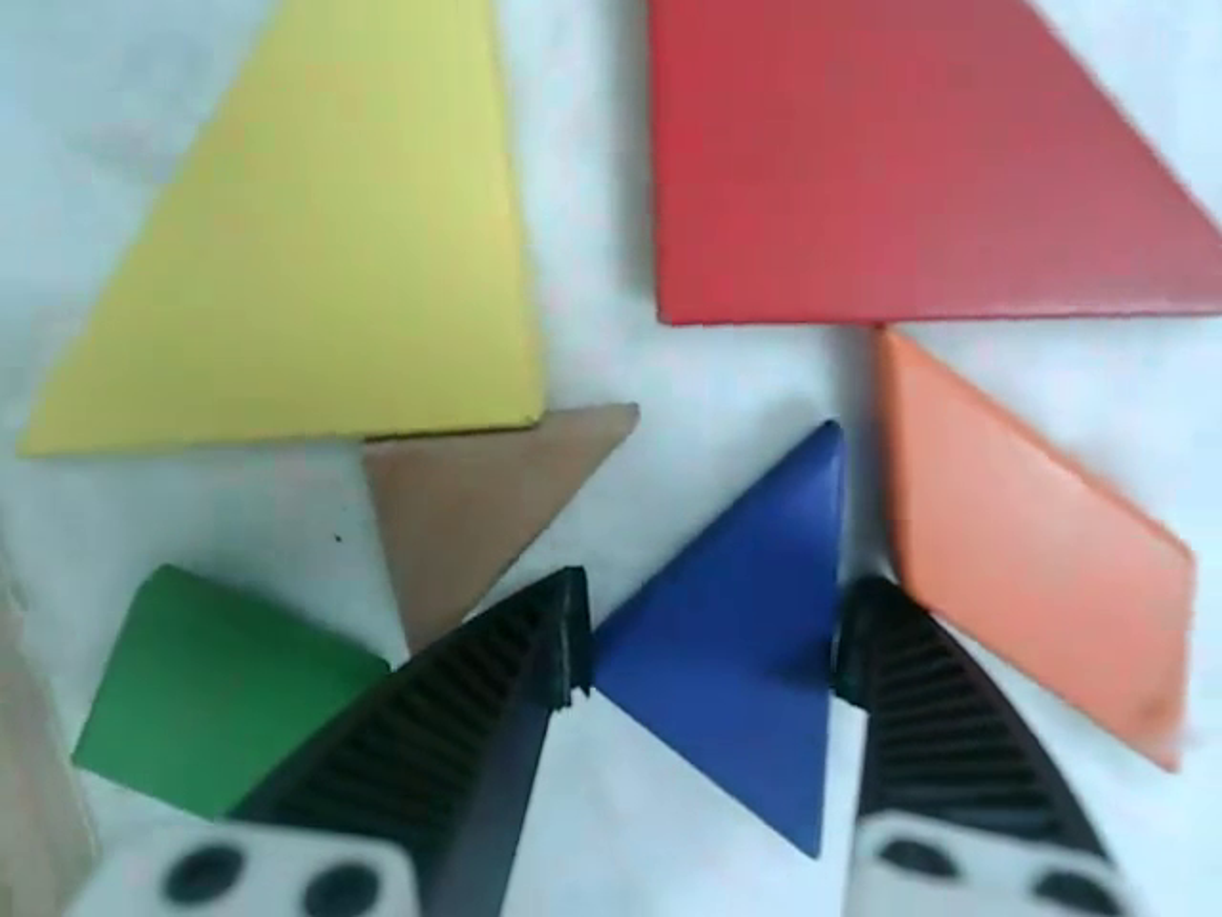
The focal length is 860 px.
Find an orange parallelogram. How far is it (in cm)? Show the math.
Location: (1032, 545)
Opposite edges: (964, 634), (1085, 469)
Span in pixels = sqrt((1085 - 964)**2 + (634 - 469)**2) = 205 px
Actual span ~ 2.5 cm
Distance from the camera = focal length * actual span / span in pixels = 860 * 2.5 / 205 = 10.5 cm
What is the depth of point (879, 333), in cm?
10.0
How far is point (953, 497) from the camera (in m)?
0.103
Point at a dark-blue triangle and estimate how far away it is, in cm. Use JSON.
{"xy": [755, 633], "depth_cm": 11.9}
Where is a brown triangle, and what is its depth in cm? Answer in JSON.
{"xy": [487, 505], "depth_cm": 11.2}
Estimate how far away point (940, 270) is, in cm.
9.4
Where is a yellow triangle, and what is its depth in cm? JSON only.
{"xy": [327, 251], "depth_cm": 10.0}
